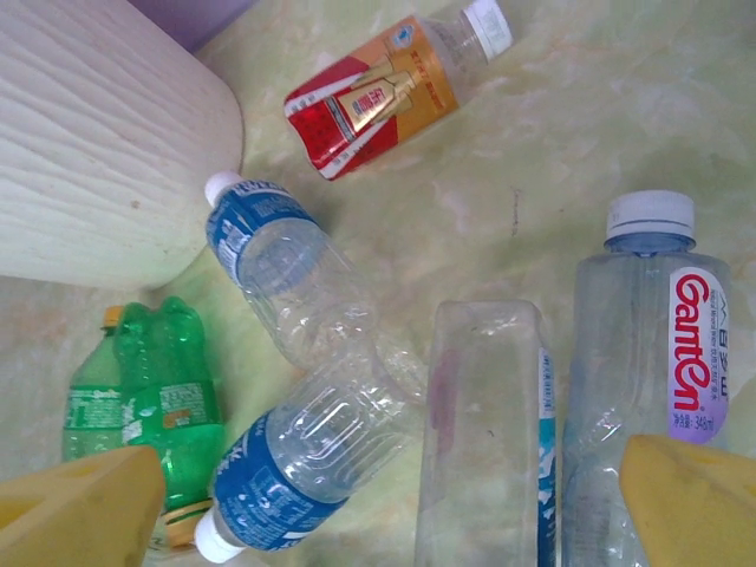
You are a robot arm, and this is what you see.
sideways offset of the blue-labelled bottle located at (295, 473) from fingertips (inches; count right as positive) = -1.7
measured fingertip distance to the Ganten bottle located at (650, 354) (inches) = 4.6
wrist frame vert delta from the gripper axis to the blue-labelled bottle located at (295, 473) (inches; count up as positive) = -4.0
